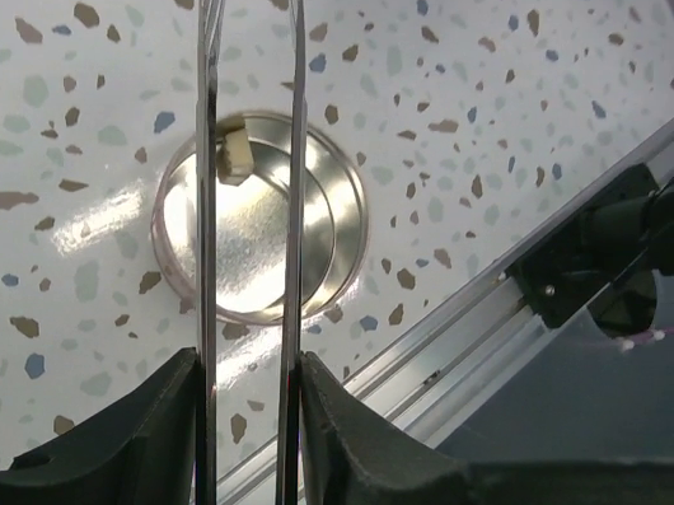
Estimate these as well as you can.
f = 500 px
Query: The tin at (336, 242) on the left side of the tool?
Result: no
Query: how far forward must the claw go to be level with the tin at (336, 242)
Report lengths in centimeters.
Result: 17.5
